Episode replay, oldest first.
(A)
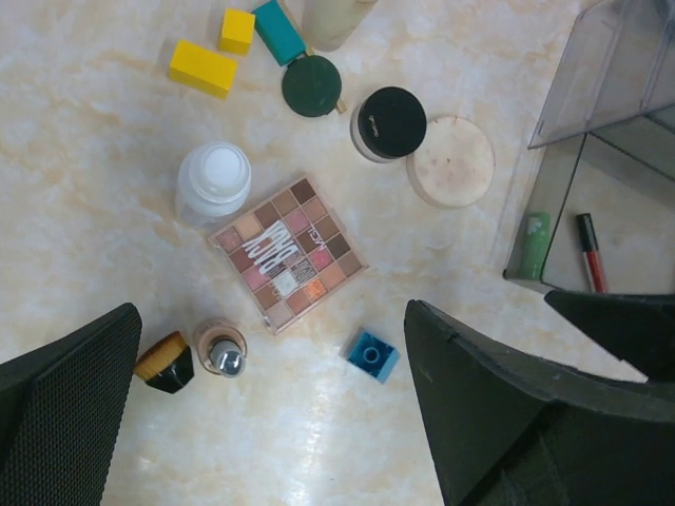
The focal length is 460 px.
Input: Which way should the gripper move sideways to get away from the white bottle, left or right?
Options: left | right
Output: right
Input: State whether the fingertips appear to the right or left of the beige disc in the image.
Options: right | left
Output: left
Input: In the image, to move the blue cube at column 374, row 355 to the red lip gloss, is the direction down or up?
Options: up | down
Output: up
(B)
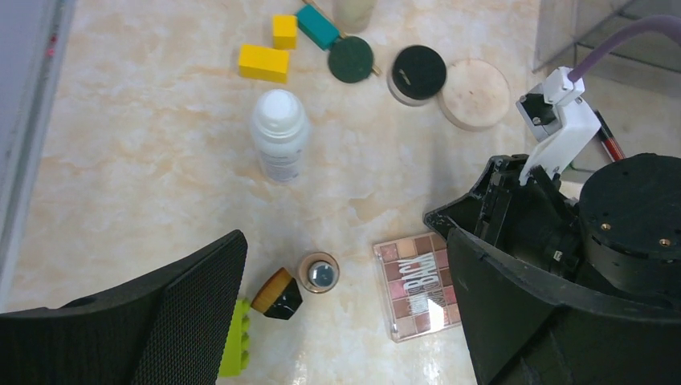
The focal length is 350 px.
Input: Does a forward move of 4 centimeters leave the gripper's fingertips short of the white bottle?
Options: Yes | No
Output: Yes
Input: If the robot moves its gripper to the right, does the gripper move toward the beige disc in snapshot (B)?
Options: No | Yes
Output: Yes
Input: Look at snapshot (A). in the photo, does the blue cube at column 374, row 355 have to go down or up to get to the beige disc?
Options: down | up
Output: up
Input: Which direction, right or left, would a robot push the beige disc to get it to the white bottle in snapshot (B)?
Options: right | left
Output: left
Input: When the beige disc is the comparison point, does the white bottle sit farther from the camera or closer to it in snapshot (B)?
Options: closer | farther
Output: closer
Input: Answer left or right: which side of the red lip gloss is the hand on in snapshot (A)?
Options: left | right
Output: left
